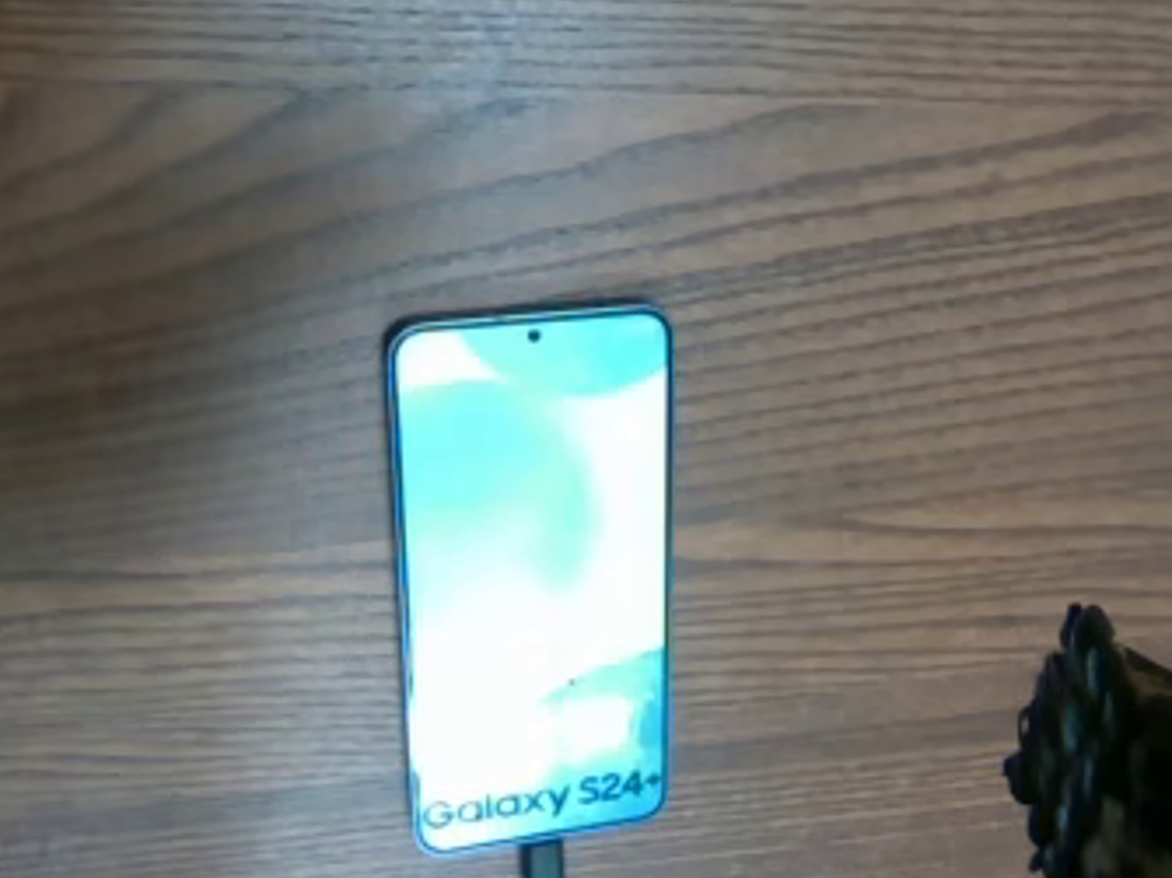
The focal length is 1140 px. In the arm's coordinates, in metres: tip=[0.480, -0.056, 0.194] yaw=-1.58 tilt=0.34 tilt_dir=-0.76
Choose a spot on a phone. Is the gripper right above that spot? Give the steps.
Phone: pixel (526, 393)
Spot straight below the gripper: (323, 259)
Error right in the image: about 0.049 m
Error up in the image: about -0.036 m
Image right, in the arm's axes = (cos(yaw), sin(yaw)) = (cos(-1.58), sin(-1.58)) = (-0.009, -1.000)
Image up, in the arm's axes = (-sin(yaw), cos(yaw)) = (1.000, -0.009)
Move = error right * image right + error up * image up = 0.049 * (-0.009, -1.000) + (-0.036) * (1.000, -0.009) = (-0.036, -0.049) m
New position = tip + move = (0.480, -0.056) + (-0.036, -0.049) = (0.444, -0.105) m
Length of the move = sqrt((-0.036)^2 + (-0.049)^2) = 0.061 m
Lined up (within 0.02 m)? 0.061 >= 0.02, so no
